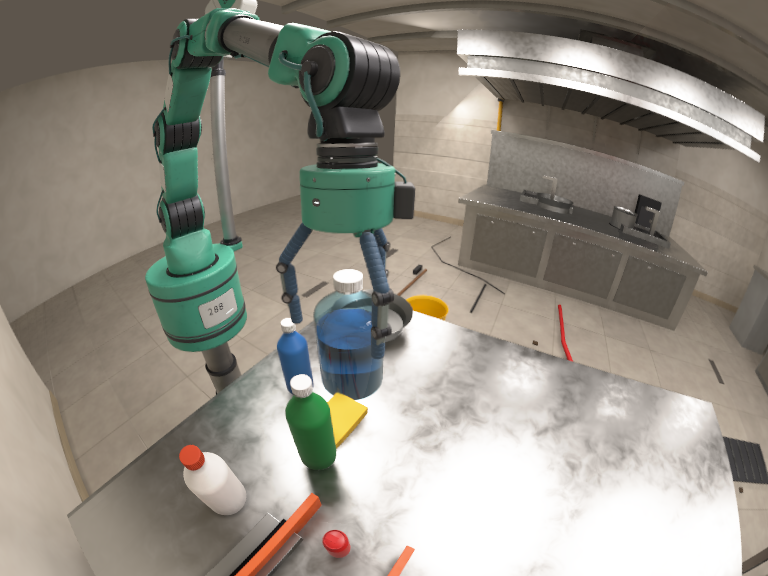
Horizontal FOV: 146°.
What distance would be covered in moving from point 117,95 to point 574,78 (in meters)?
6.096

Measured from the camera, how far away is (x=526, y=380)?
37.43 inches

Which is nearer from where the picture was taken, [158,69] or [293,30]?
[293,30]

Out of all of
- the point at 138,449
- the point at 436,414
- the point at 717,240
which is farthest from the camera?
the point at 717,240

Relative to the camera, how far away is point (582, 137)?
3.569m

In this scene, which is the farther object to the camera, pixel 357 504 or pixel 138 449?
pixel 138 449

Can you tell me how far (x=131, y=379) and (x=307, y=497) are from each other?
226.4 cm

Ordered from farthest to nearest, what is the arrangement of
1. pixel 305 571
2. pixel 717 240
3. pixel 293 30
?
1. pixel 717 240
2. pixel 305 571
3. pixel 293 30

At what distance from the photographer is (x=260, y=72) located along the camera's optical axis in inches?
192.21

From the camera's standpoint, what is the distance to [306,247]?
13.628 feet

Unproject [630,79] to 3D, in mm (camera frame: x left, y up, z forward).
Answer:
(-2288, 1935, 1639)

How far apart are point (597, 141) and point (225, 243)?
5060mm

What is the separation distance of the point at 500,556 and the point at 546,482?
0.248m

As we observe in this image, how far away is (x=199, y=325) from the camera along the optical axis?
839 millimetres

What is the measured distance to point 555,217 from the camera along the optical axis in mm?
2963

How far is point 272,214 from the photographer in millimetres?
5675

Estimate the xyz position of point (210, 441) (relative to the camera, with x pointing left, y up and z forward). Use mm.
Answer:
(496, -439, 686)

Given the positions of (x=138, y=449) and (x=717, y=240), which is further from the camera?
(x=717, y=240)

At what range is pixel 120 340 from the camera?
7.002ft

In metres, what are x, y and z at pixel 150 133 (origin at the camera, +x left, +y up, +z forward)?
(3.896, 2.578, 3.496)

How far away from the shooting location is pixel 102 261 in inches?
133.71

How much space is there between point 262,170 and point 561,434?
22.589 feet

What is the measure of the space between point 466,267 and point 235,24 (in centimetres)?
368.0
